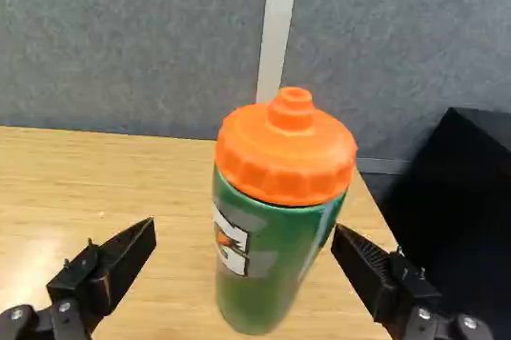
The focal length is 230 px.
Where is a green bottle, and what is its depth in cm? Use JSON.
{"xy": [258, 275], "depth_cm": 14.2}
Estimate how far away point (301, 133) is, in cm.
10.6
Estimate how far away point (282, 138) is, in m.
0.10
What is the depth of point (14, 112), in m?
0.47
